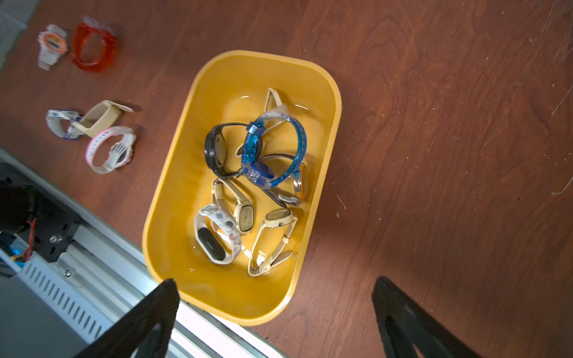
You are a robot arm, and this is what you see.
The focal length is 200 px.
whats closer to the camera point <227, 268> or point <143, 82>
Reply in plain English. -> I'd say point <227, 268>.
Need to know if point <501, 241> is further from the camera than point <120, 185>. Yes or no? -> No.
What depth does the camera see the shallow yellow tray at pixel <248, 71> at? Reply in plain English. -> 23.6 cm.
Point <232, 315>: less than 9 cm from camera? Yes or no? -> No.
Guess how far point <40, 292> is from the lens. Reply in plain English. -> Maybe 28.7 cm.
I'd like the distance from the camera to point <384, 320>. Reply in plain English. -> Close to 8.7 cm.
